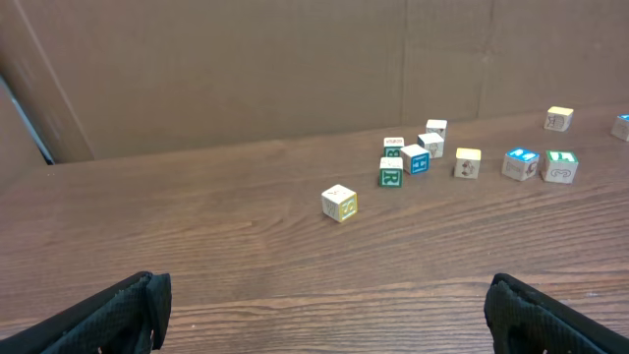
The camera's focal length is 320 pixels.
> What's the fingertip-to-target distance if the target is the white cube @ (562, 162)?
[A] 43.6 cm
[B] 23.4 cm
[A] 43.6 cm
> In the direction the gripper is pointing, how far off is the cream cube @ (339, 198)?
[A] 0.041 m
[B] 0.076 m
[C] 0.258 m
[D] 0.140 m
[C] 0.258 m
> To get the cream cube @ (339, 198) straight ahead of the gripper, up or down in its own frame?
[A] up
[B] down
[B] down
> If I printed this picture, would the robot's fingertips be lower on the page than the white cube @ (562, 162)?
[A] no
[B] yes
[B] yes
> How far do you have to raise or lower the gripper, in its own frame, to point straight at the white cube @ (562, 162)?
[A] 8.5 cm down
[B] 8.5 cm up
[A] 8.5 cm down
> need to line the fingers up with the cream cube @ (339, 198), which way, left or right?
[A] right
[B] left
[A] right
